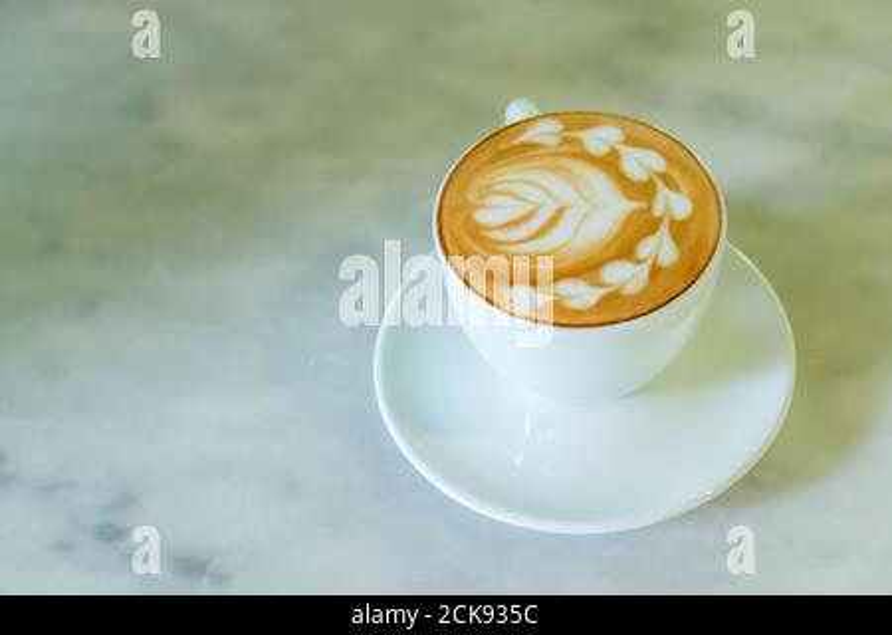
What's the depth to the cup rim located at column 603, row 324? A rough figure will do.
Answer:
About 60 centimeters
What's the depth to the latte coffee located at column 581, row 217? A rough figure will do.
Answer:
About 62 centimeters
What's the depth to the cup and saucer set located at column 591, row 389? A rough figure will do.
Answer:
About 63 centimeters
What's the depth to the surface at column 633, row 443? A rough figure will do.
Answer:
About 64 centimeters
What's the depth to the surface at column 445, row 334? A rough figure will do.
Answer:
About 67 centimeters
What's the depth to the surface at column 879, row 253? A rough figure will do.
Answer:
About 70 centimeters
